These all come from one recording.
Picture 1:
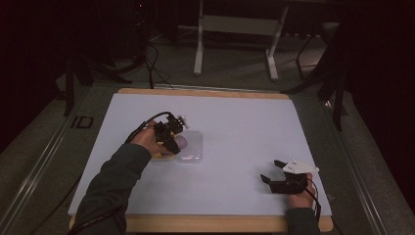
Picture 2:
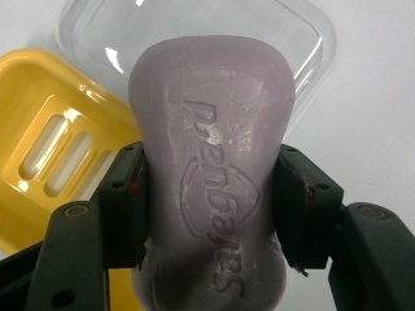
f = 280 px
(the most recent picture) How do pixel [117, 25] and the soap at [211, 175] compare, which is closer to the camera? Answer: the soap at [211, 175]
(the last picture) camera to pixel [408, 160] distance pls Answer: around 17.4 centimetres
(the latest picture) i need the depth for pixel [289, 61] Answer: around 16.3 centimetres
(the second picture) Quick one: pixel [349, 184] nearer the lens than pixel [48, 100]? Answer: no
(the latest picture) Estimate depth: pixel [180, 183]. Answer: around 7.6 centimetres
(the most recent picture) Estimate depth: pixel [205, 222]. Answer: around 7.3 centimetres
